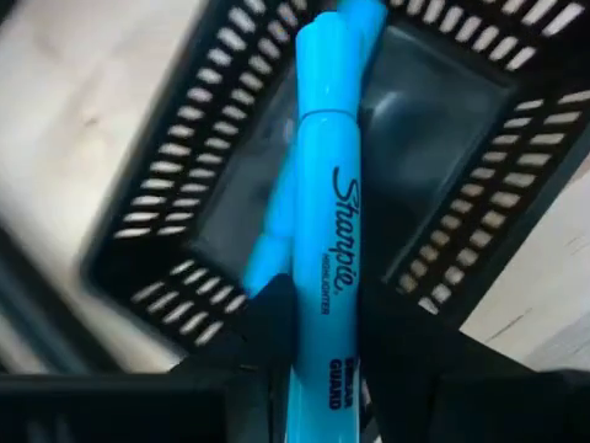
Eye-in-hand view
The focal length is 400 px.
Q: The spot at pixel 420,263 or the spot at pixel 332,87, farther from camera? Reply in plain English.
A: Of the spot at pixel 420,263 and the spot at pixel 332,87, the one farther from the camera is the spot at pixel 420,263.
Q: From where the camera is, is the spot at pixel 191,113 the more distant one compared to the spot at pixel 271,321? (yes/no)
A: yes
Q: Estimate the camera's range to the spot at pixel 60,117. (in metres) Reply in plain English.
A: Seen from the camera, the spot at pixel 60,117 lies at a depth of 0.189 meters.
Q: How far away does the spot at pixel 160,65 sit from the point where this was shot, in metres? Reply in plain English.
A: The image puts the spot at pixel 160,65 at a depth of 0.178 meters.
